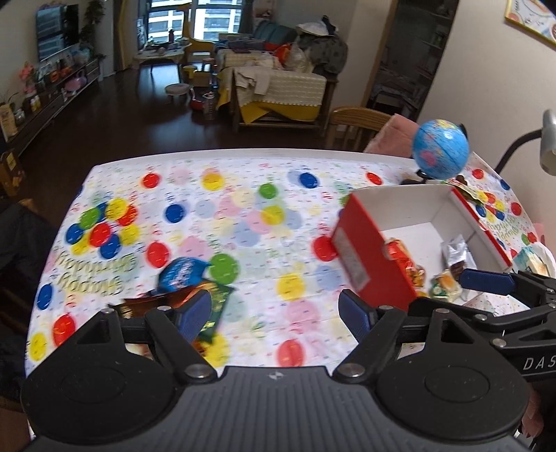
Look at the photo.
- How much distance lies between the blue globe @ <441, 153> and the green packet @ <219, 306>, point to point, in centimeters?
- 50.6 centimeters
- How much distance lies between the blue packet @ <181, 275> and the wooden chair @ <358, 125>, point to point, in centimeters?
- 88.4 centimeters
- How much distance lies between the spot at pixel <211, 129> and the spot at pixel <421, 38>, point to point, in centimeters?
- 305.1 centimeters
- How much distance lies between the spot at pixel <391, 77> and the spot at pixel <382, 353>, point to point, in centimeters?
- 401.9 centimeters
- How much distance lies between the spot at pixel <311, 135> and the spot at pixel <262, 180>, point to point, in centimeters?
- 188.3 centimeters
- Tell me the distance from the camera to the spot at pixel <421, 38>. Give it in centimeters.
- 234.7 centimeters
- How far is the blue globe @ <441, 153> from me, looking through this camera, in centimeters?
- 44.3 centimeters
